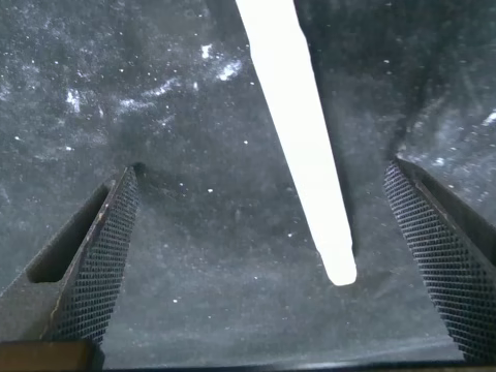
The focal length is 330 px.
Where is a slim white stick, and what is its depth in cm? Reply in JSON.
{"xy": [278, 44], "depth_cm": 9.9}
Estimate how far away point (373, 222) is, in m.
0.156
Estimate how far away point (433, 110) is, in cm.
12.0
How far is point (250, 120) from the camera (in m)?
0.118
